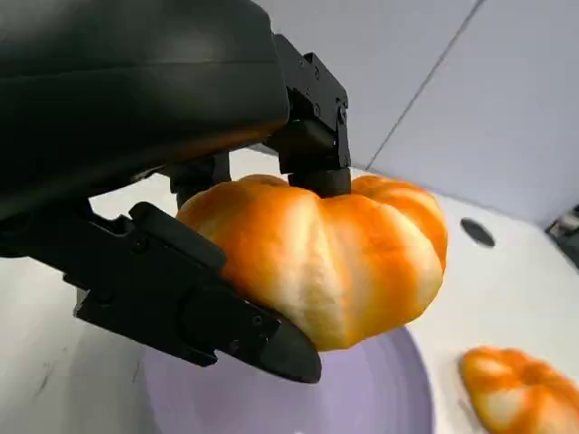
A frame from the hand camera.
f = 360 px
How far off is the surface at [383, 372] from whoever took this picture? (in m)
Maybe 0.258 metres.
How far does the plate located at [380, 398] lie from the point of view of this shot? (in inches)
Around 9.6 inches.
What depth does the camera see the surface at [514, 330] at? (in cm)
36.3 centimetres, roughly.
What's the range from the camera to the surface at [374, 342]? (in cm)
Close to 27.4 centimetres.
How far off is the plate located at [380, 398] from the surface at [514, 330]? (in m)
approx 0.206 metres
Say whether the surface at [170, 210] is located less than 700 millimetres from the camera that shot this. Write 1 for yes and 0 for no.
1
